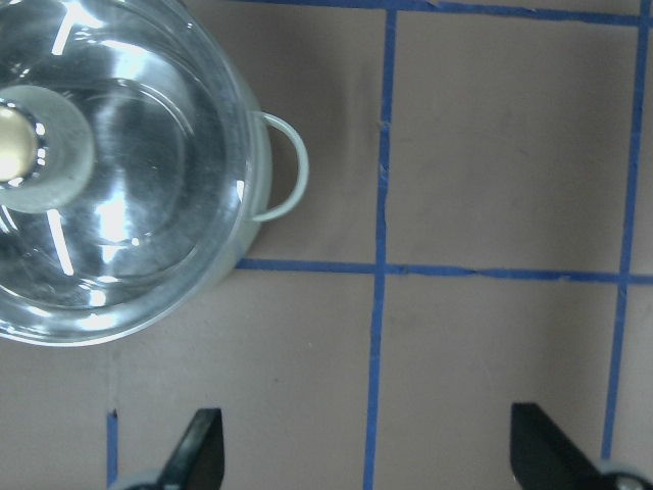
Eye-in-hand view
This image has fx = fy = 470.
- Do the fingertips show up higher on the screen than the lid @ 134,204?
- No.
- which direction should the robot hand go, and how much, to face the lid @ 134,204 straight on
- 6.8 inches to the left and 2.6 inches up in the end effector's frame.
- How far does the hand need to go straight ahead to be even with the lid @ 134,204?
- Something like 9.4 inches.
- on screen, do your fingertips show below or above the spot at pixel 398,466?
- The fingertips appear above the spot at pixel 398,466 in the photo.
